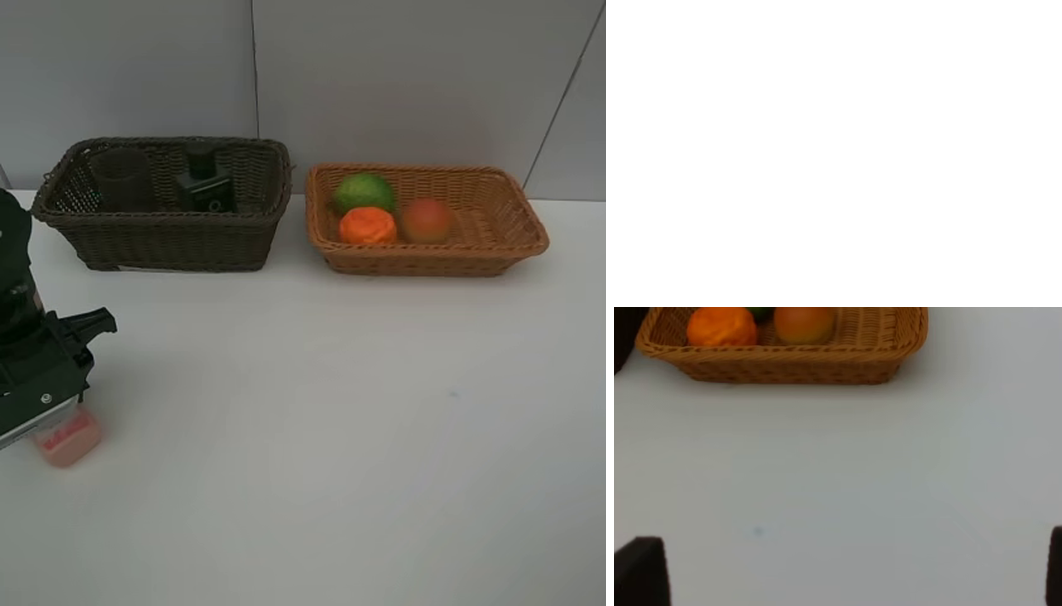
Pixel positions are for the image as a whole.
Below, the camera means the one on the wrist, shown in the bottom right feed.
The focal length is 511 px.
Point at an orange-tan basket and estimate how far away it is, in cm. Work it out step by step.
Location: (781, 368)
Endpoints: (647, 316), (928, 316)
Apparent size = 928 - 647 = 281 px
Physical size ≈ 29.3 cm
Depth = focal length · physical size / apparent size = 511 · 29.3 / 281 = 53.3 cm
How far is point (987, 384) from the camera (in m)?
0.537
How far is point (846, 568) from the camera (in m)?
0.408
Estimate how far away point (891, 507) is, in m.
0.443
